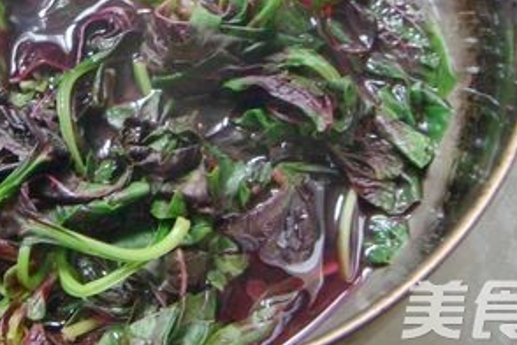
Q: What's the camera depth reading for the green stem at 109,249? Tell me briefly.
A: 35.3 cm or so.
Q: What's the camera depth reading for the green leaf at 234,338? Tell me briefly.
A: 34.9 cm or so.
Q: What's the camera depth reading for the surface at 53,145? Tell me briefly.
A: 36.7 cm or so.
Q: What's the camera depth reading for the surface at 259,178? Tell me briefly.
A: 37.1 cm or so.
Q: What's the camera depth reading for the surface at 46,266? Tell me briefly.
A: 35.8 cm or so.
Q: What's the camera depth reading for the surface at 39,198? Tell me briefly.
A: 36.7 cm or so.
